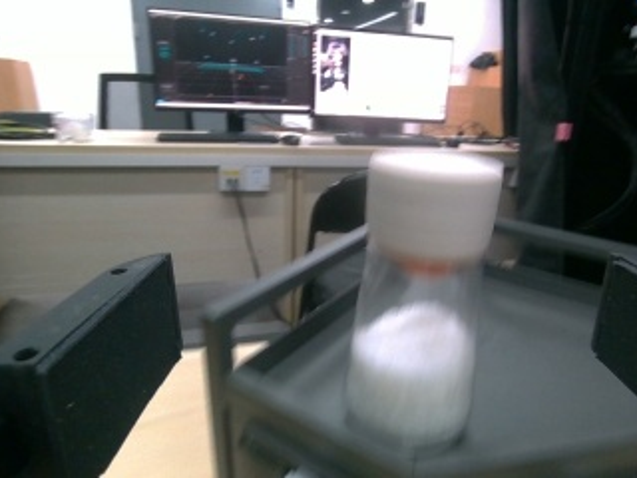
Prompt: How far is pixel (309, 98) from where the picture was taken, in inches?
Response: Approx. 71.7 in.

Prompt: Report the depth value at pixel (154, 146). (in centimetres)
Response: Approx. 144.0 cm.

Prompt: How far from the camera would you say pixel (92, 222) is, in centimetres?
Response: Approx. 147.2 cm.

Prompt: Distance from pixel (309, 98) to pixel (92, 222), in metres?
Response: Approx. 0.954 m.

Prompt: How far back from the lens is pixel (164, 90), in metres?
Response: Approx. 1.694 m.

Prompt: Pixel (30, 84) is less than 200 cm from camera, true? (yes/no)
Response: No.

